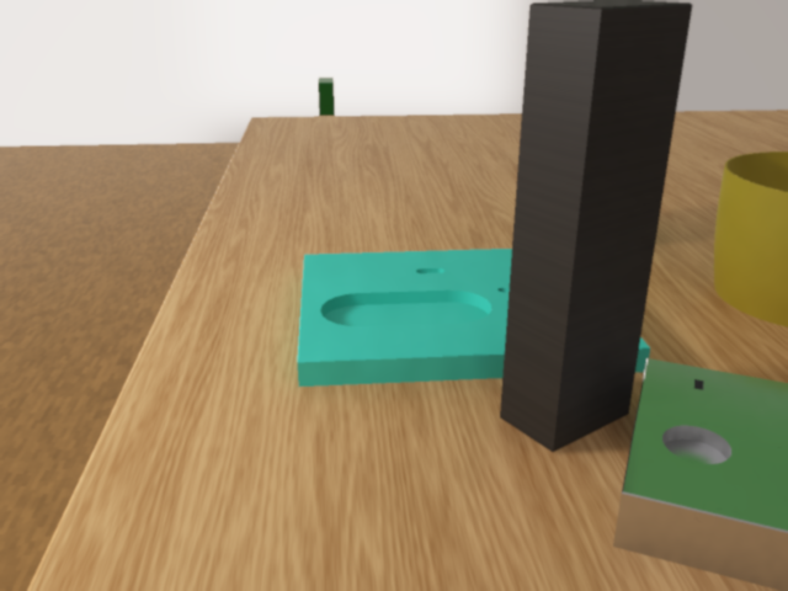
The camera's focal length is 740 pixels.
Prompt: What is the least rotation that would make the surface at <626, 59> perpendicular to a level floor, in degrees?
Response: 0°

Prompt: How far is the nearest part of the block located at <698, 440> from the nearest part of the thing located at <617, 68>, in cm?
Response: 0.4 centimeters

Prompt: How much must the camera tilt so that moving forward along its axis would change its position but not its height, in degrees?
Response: 24°

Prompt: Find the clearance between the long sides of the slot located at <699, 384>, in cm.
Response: 0.4 centimeters

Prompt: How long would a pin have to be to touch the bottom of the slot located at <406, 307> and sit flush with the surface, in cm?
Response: 0.9 centimeters

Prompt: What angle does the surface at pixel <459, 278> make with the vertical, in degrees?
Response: 90°

